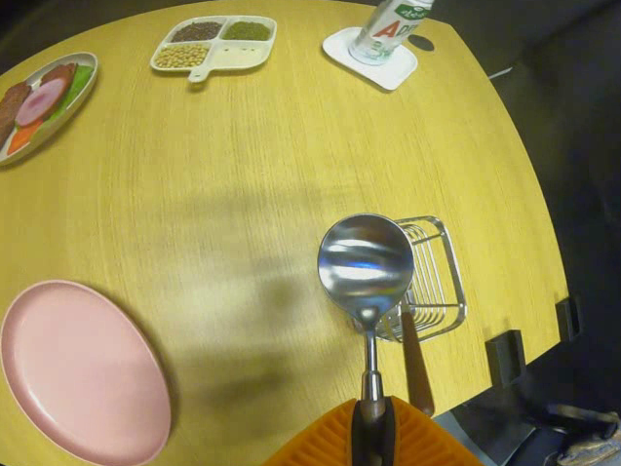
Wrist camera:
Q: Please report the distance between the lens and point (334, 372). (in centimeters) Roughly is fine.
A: 28cm.
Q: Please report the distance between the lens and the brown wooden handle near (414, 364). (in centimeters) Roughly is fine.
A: 17cm.
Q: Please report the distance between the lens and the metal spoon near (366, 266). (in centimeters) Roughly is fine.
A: 13cm.
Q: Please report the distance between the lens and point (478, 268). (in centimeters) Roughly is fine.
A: 36cm.
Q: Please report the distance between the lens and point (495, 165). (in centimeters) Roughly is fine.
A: 43cm.
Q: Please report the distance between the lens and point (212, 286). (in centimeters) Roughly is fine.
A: 28cm.
